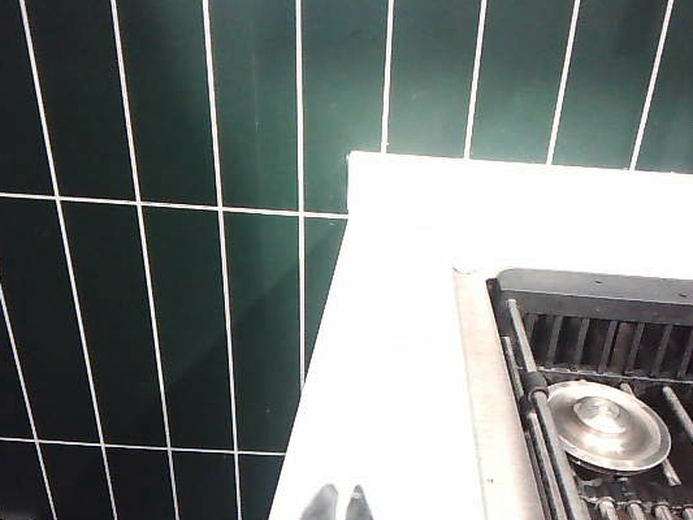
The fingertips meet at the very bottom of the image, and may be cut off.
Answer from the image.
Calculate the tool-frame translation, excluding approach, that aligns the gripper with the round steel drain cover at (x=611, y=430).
Aligning the claw with the round steel drain cover at (x=611, y=430) in the end effector's frame takes 14.2 centimeters right and 19.6 centimeters down.
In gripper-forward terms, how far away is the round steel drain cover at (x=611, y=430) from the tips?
The round steel drain cover at (x=611, y=430) is 21.9 centimeters ahead.
